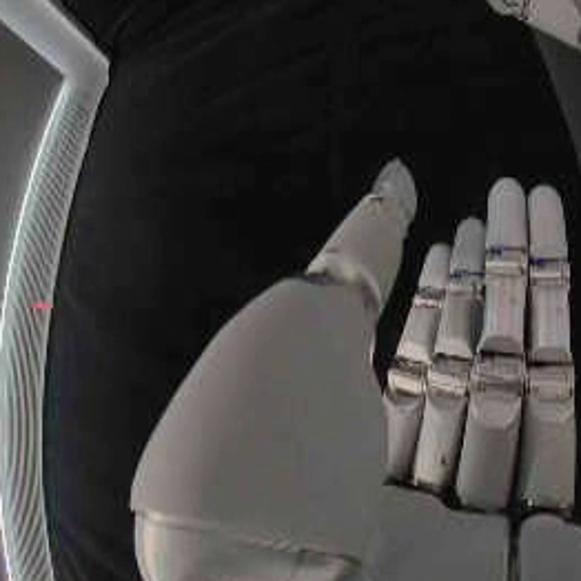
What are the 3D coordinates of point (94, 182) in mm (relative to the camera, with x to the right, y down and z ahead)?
(-838, -362, 1128)

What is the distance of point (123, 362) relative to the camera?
30.40 inches

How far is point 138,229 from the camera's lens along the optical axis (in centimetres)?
88.3

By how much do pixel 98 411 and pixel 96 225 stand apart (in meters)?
0.552

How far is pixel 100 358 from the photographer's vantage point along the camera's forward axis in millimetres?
822

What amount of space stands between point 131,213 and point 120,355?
0.369 m

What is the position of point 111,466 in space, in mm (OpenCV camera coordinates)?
(-504, 369, 708)

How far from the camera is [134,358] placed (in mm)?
757

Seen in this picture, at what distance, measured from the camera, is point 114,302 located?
85.1cm

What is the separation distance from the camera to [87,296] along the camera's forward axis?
93.3cm

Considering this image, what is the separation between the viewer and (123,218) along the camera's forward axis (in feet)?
3.094

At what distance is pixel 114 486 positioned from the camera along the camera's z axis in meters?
0.691

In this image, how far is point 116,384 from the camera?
2.511 ft

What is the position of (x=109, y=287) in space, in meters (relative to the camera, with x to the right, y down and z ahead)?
(-0.574, -0.014, 0.881)
